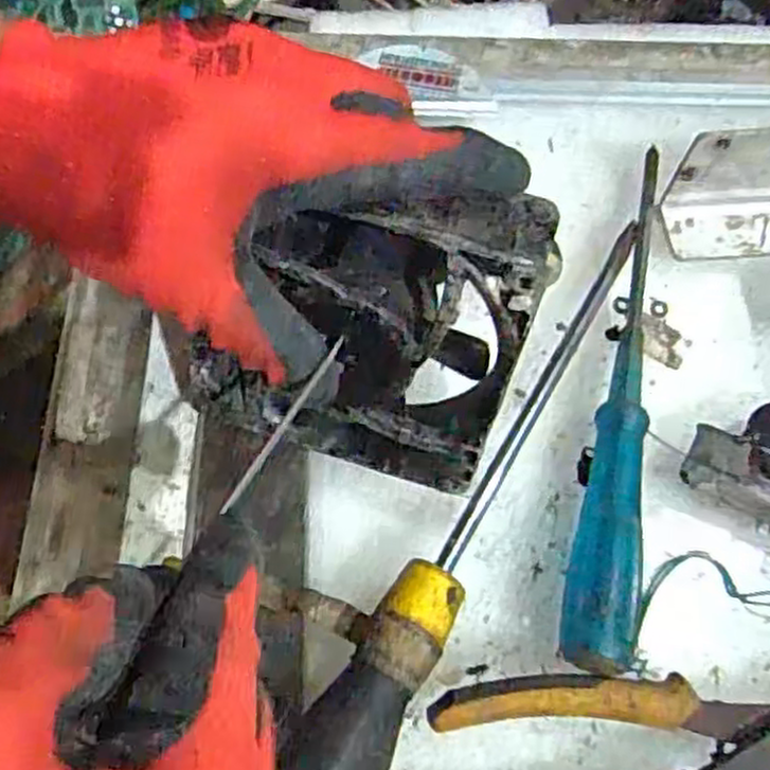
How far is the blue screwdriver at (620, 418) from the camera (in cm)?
34.3
